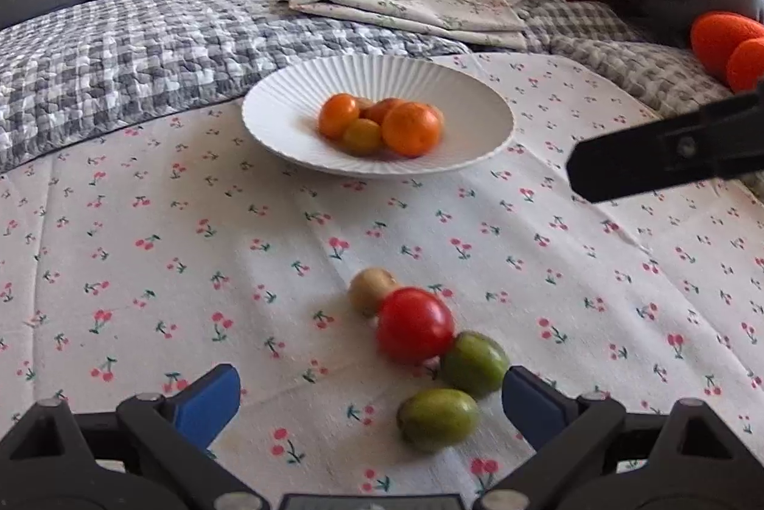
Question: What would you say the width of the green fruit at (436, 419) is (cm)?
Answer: around 3.5 centimeters

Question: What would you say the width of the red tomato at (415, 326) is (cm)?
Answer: around 3.7 centimeters

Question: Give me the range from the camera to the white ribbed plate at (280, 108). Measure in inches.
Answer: around 13.9 inches

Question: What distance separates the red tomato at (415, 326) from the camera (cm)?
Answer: around 20.9 centimeters

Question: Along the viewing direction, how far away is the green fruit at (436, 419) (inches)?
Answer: around 7.1 inches

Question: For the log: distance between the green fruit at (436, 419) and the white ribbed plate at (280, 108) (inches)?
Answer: around 10.9 inches

